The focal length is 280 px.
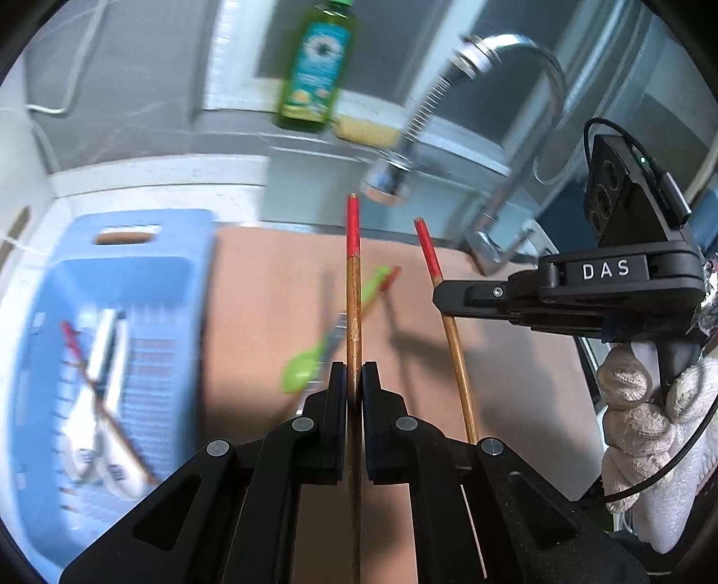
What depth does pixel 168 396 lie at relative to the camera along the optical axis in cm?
18.5

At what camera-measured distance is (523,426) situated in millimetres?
246

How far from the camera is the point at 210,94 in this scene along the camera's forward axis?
329 millimetres

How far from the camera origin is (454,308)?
0.14 metres

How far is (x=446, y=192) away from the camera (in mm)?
380

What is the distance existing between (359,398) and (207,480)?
72 millimetres

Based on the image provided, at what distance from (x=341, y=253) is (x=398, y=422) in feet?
0.83

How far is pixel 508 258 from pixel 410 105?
365mm

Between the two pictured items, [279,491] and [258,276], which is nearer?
[279,491]

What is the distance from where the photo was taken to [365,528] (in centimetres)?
15.6

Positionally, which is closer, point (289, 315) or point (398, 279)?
point (289, 315)

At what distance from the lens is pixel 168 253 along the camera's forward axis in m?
0.18

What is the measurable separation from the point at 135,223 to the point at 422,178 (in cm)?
35.3

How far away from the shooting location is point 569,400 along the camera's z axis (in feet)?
0.95

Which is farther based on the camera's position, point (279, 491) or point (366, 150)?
point (366, 150)

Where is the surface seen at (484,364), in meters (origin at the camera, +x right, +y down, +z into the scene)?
(0.145, 0.074, 0.280)

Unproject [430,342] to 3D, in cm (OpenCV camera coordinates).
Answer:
(7.8, 4.5, 27.7)
